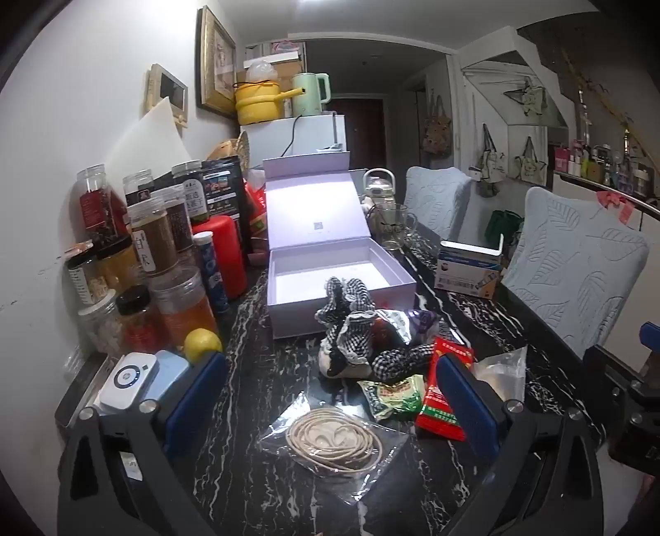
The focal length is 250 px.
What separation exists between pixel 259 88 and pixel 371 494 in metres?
1.342

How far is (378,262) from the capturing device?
521 mm

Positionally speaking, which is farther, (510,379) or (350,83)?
(350,83)

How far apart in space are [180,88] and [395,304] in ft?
2.758

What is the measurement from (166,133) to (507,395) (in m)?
0.839

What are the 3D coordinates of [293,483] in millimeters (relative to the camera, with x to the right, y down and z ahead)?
(-32, 183, 171)

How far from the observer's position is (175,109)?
508 millimetres

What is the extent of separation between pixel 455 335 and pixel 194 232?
442 mm

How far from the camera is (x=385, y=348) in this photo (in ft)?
0.999

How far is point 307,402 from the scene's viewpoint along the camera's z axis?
0.258 meters

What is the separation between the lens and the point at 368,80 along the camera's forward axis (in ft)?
8.341

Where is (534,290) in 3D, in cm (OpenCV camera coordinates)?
(56.3, 3.3, 52.4)

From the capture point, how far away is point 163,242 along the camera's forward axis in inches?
11.37

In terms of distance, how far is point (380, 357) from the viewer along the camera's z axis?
0.272 meters

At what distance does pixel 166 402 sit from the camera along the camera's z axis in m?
0.065

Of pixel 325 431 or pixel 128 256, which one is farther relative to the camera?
pixel 128 256

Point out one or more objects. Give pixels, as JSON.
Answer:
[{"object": "open box", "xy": [338, 271]}]

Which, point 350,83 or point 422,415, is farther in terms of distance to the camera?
point 350,83
